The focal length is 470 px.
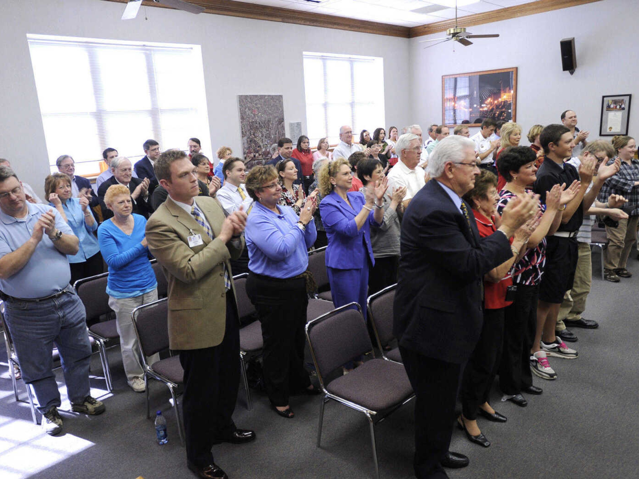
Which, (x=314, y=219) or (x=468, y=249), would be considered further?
(x=314, y=219)

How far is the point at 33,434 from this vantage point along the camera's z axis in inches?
117

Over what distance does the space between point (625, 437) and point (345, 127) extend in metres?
6.64

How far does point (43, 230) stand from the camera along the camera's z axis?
265cm

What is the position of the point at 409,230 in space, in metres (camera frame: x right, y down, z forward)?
(0.38, -0.04, 1.96)

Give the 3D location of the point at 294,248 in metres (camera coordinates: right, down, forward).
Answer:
(-0.14, 0.05, 2.62)

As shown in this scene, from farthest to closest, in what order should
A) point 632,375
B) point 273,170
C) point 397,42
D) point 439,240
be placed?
point 397,42 > point 632,375 > point 273,170 > point 439,240

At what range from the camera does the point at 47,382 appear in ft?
9.83

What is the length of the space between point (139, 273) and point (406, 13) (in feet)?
27.3

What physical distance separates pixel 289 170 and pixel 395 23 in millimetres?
7707

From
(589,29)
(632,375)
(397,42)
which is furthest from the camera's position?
(397,42)

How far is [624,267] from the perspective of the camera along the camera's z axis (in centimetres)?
530

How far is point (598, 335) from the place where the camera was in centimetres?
386

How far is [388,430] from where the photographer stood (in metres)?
2.79

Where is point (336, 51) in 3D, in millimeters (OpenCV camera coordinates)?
(356, -3883, 9636)

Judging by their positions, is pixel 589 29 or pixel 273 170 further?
pixel 589 29

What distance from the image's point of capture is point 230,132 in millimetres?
7967

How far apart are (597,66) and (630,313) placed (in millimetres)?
6255

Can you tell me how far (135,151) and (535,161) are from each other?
6211 millimetres

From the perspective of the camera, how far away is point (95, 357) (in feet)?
13.3

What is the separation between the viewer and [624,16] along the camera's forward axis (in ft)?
26.5

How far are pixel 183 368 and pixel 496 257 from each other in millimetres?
1570

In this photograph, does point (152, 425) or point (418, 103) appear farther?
point (418, 103)
